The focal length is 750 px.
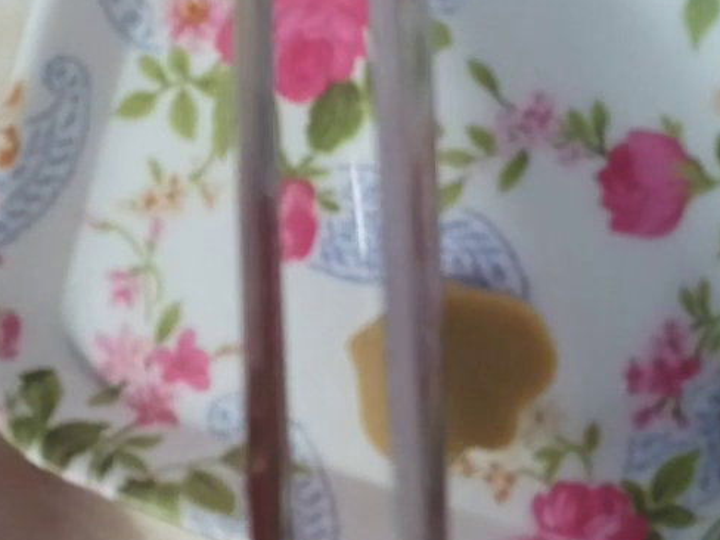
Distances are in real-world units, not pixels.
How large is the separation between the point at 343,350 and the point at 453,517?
30 millimetres

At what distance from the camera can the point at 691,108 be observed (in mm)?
103

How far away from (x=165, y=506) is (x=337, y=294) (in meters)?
0.04

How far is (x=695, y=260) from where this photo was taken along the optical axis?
10.4cm

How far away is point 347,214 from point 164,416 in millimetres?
43

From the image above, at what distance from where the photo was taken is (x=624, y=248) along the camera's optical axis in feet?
0.35

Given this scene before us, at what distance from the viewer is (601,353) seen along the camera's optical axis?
0.348ft

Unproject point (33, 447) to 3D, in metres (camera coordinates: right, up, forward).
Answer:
(-0.049, -0.027, 0.106)

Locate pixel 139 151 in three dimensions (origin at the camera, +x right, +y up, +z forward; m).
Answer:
(-0.035, 0.019, 0.117)

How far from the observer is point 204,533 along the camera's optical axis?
10.3 centimetres

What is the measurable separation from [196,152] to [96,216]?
20mm

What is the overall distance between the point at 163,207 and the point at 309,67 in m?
0.03

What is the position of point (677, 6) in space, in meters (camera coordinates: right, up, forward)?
(0.047, 0.039, 0.103)

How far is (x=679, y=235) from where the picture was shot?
0.341 ft

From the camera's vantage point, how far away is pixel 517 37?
10.7 cm

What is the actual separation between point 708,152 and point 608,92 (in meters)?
0.02

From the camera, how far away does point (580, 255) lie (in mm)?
106

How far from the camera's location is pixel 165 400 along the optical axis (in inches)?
4.61
